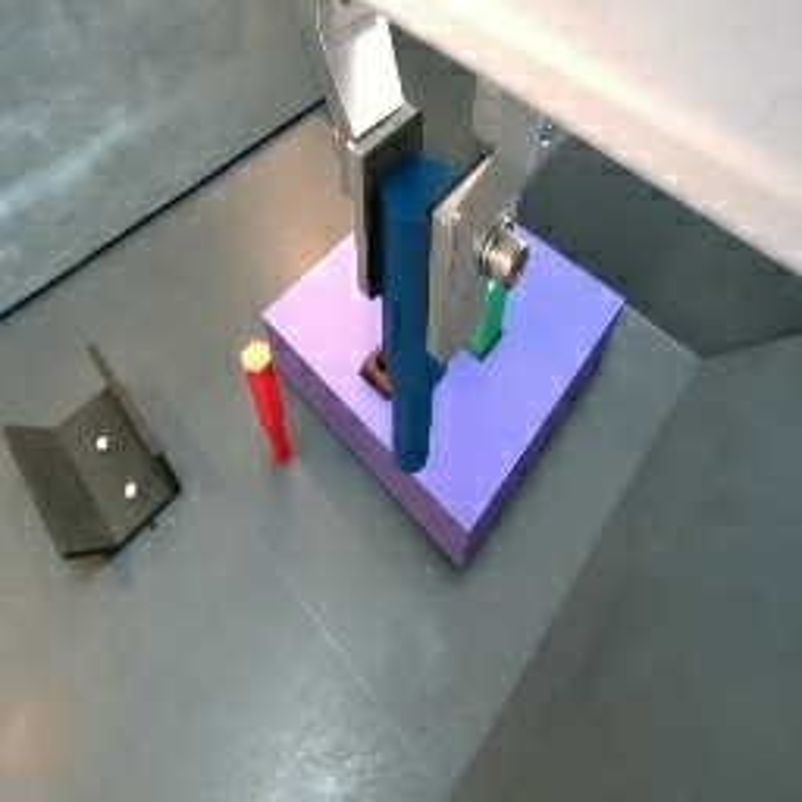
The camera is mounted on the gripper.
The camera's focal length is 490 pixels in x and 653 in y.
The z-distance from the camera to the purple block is 15 inches.
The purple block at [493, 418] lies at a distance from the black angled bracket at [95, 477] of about 13 inches.
